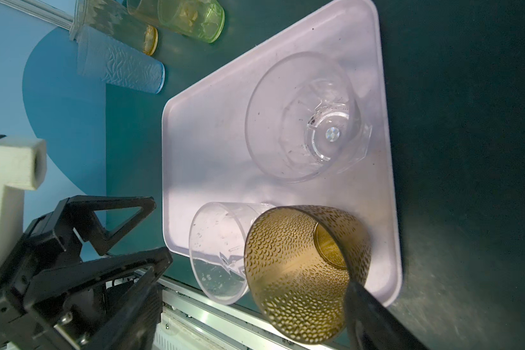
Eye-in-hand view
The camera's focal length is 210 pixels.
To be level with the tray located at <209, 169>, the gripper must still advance 9.8 in.
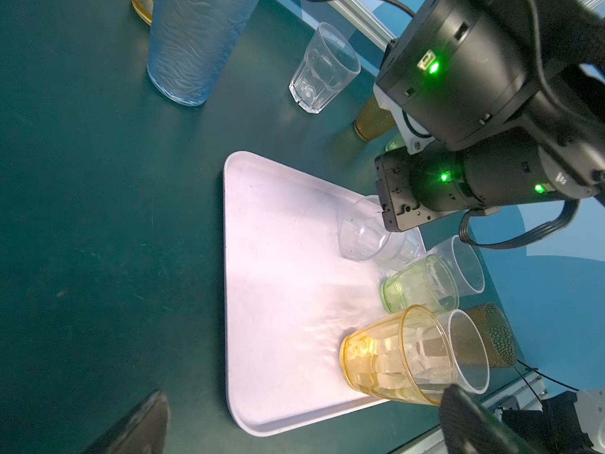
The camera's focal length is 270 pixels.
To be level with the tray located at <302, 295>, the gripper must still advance 7.0 in.
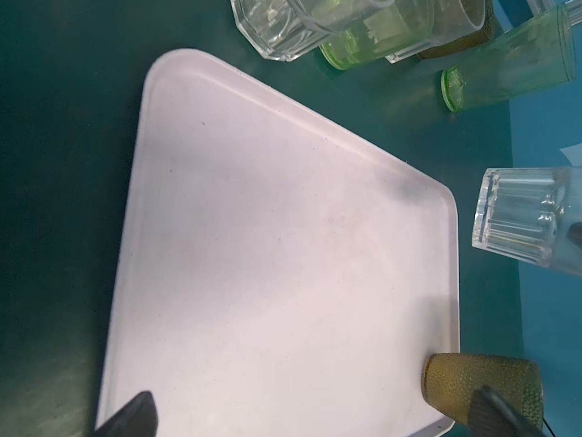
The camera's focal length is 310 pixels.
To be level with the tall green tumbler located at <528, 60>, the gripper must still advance 13.5 in.
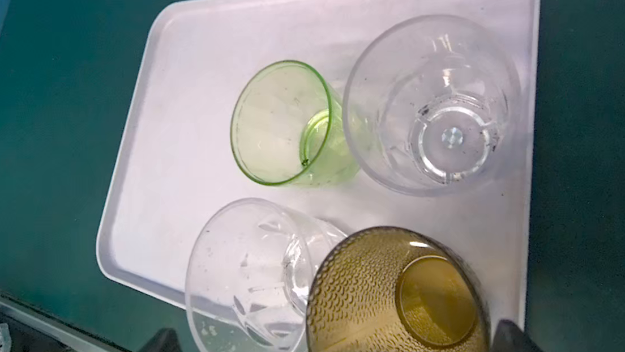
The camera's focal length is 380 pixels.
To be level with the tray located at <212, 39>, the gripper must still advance 12.8 in.
